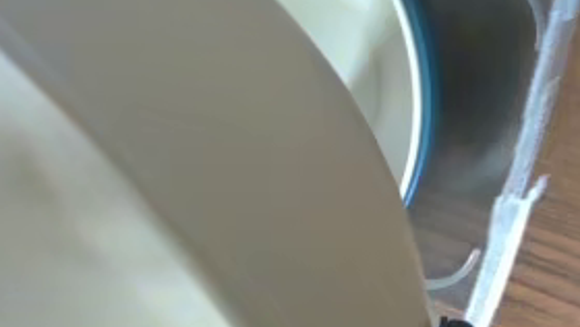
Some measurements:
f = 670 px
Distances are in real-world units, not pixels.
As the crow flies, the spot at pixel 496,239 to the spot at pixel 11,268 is 0.198 m.
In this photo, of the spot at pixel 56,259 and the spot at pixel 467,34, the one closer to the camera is the spot at pixel 56,259.
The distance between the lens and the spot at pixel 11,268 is 0.154 m.
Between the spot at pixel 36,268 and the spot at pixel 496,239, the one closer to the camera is the spot at pixel 36,268.
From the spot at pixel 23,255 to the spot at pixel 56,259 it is 0.007 m.
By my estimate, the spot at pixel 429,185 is 0.297 m from the camera.
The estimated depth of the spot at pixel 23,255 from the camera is 0.153 m.
